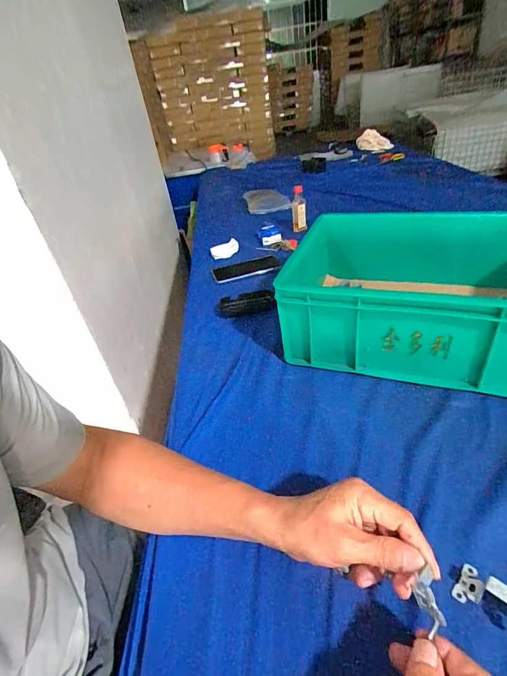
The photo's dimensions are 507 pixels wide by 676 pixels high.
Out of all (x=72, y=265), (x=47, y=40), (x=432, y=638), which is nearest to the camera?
(x=432, y=638)

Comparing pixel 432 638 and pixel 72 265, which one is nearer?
pixel 432 638

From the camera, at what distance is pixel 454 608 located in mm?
307

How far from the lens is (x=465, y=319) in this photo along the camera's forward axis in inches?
16.93

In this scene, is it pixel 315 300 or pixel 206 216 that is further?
pixel 206 216

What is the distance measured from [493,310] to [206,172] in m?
1.627

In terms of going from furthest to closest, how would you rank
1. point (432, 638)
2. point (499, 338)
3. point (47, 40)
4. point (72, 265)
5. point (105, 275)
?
1. point (105, 275)
2. point (72, 265)
3. point (47, 40)
4. point (499, 338)
5. point (432, 638)

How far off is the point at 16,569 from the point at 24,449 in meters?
0.101

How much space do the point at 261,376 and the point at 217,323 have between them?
17.3 cm

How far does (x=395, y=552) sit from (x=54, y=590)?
0.355 meters

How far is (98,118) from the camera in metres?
1.287

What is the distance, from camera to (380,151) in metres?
1.632

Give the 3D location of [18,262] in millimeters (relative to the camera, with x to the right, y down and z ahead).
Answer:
(-485, -156, 743)

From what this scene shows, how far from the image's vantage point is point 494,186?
4.186ft

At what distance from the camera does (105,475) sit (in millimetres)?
380

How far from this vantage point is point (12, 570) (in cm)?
29.7

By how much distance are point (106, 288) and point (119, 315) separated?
0.094m

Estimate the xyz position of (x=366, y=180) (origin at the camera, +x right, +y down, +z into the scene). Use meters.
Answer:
(0.474, -0.659, 1.512)

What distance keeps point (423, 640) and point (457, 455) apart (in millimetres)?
214

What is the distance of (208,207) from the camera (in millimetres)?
1559

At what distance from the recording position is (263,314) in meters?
0.675

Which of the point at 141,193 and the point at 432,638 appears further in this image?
the point at 141,193

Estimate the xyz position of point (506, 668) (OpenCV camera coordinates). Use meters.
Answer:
(0.192, 0.250, 0.273)
